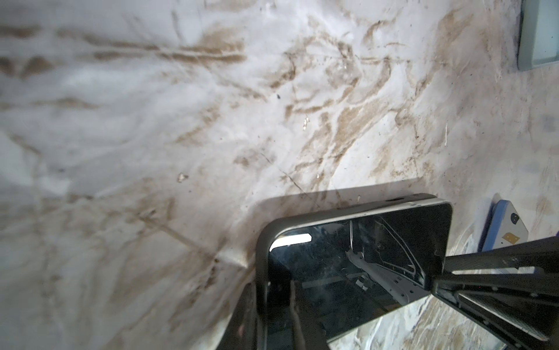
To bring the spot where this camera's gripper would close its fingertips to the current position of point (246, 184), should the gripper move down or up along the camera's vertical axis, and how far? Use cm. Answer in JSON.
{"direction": "up", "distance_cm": 5.0}

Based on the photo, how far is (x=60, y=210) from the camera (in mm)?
64

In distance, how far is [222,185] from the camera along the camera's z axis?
8.6cm

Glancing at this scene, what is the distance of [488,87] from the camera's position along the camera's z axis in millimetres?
193

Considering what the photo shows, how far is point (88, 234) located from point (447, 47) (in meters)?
0.244

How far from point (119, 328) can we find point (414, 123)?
0.656 feet

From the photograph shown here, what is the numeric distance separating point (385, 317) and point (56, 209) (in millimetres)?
206

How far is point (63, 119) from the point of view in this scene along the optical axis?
62 millimetres

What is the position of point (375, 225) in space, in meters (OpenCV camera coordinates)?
(0.058, 0.022, 0.114)

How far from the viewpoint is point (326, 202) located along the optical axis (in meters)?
0.115

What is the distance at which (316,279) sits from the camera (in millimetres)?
101

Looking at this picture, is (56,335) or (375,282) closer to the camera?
(56,335)

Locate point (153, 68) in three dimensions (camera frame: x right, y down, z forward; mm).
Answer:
(-44, -39, 71)

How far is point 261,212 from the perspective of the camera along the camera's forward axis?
97 millimetres

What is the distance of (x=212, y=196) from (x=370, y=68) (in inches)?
4.51

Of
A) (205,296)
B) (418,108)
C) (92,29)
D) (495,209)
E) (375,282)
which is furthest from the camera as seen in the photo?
(495,209)

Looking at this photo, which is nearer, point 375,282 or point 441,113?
point 375,282

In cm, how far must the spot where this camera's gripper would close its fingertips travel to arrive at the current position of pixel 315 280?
2.3

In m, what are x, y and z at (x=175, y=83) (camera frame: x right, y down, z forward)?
(-0.038, -0.035, 0.074)

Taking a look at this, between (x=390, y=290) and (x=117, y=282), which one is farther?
(x=390, y=290)

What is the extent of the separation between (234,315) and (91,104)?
8.3 cm

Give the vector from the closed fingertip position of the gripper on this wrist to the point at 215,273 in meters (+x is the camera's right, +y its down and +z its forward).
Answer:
(-0.027, -0.013, -0.004)

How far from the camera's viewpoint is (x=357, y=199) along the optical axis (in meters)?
0.127

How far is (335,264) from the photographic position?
4.15 inches

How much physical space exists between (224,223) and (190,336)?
0.049 meters

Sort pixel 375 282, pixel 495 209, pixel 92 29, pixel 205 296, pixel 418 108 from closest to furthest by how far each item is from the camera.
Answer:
1. pixel 92 29
2. pixel 205 296
3. pixel 375 282
4. pixel 418 108
5. pixel 495 209

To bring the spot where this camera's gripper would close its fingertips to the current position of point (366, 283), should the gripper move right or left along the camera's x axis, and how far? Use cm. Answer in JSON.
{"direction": "right", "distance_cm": 5.6}
